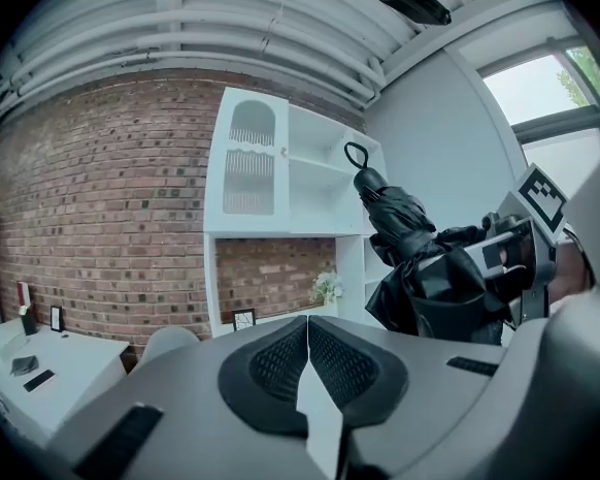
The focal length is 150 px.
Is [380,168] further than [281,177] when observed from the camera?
Yes

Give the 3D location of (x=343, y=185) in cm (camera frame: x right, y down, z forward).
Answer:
(25.2, -31.7, 85.2)

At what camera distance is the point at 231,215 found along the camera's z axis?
489 millimetres

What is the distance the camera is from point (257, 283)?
32.15 inches

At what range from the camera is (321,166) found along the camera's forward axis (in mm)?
688

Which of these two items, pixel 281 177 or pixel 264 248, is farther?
pixel 264 248

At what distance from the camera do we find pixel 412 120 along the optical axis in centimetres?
91.9

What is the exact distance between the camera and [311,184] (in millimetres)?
883

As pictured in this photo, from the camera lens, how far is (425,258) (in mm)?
126

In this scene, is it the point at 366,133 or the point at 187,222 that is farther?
the point at 366,133

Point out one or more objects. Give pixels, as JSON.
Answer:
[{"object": "white desk", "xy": [34, 368]}, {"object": "brick wall", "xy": [104, 218]}]

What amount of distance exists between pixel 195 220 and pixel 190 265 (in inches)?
8.95

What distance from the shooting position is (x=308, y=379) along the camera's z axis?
0.41 meters

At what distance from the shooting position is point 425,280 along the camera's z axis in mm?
104

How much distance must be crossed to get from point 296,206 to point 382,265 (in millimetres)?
665

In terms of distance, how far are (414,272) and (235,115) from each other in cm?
74.6

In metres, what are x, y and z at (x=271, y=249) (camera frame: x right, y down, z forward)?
(-0.159, 0.052, 0.864)

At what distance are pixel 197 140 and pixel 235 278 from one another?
79.3 cm
